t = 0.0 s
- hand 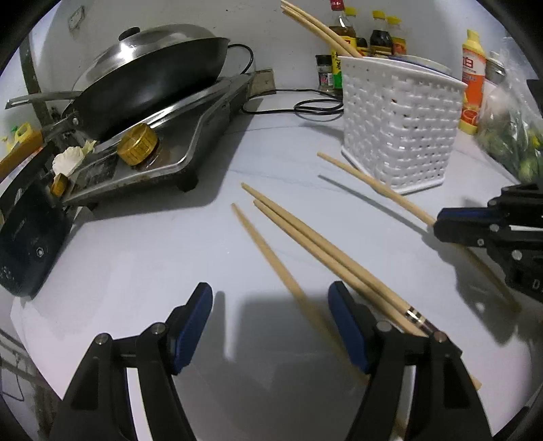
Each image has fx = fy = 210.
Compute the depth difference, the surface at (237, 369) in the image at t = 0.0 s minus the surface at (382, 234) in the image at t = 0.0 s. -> -42 mm
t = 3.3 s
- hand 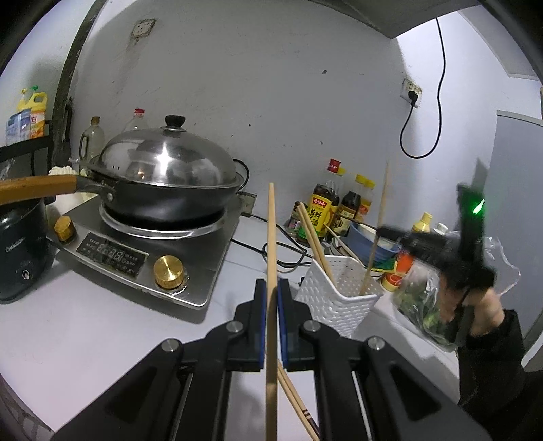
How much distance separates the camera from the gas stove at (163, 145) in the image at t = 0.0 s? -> 162 mm
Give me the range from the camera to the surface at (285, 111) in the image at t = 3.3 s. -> 562 mm
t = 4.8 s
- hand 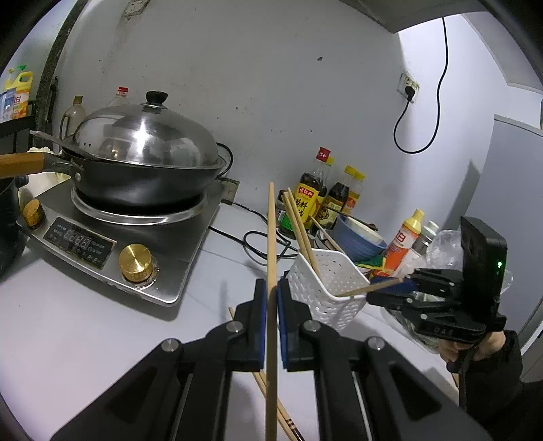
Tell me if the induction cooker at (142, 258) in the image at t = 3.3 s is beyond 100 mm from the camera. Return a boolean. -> true
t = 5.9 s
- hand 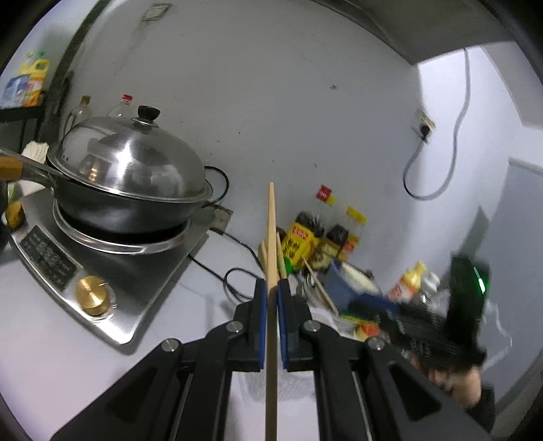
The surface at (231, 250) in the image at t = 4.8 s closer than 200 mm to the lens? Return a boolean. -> false
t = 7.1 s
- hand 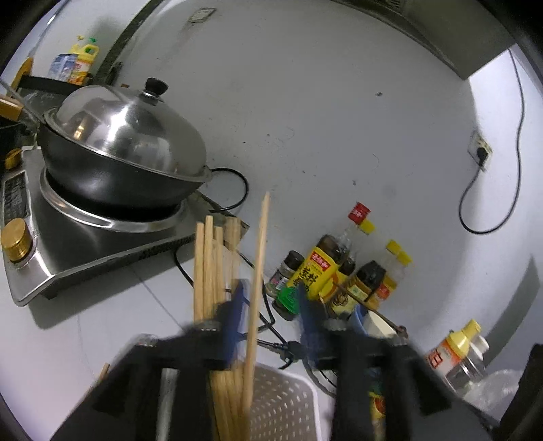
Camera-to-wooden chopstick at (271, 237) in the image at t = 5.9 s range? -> 160 mm
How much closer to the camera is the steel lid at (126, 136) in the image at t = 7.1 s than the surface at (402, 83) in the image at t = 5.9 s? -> 271 mm
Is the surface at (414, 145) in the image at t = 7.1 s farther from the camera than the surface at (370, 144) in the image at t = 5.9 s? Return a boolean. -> false
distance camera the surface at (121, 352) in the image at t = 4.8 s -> 166 mm
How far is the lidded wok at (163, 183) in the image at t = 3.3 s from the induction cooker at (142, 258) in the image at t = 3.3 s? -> 110 mm
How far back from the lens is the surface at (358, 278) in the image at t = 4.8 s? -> 292 mm
